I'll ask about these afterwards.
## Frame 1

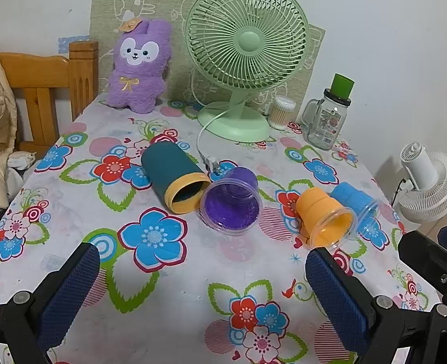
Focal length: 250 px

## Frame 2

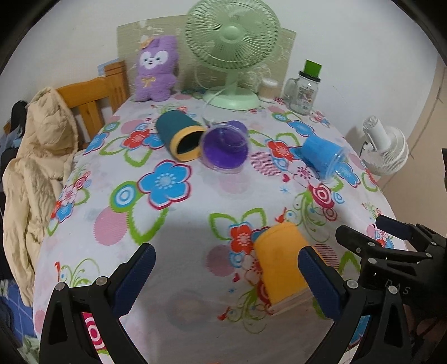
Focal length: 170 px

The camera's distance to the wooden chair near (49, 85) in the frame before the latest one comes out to 19.8 inches.
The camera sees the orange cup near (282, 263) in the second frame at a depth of 5.6 inches.
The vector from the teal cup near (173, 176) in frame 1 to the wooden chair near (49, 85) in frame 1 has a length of 19.9 inches.
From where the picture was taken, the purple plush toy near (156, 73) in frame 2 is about 14.7 inches away.
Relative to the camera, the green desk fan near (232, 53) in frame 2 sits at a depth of 11.0 inches.
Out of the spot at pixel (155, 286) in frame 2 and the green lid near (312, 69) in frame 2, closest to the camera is the spot at pixel (155, 286) in frame 2.
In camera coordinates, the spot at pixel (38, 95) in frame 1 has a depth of 20.4 inches.
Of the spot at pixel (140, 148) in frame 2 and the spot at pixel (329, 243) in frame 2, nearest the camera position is the spot at pixel (329, 243) in frame 2.
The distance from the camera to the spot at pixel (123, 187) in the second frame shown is 9.3 inches.
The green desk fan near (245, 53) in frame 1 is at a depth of 14.6 inches.
